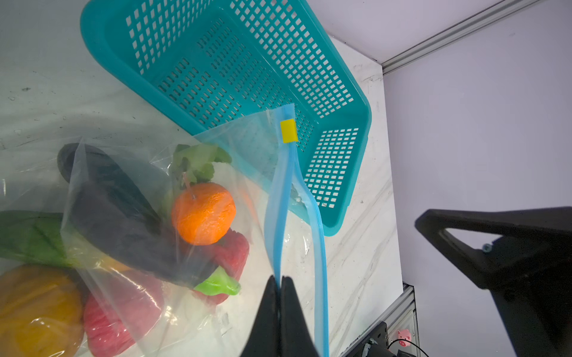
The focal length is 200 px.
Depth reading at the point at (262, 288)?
0.333 m
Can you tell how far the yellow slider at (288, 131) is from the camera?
0.133 m
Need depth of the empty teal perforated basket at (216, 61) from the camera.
0.317 m
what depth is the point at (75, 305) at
0.172 m
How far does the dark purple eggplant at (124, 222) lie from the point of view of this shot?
0.181 m
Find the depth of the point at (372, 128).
0.602 m
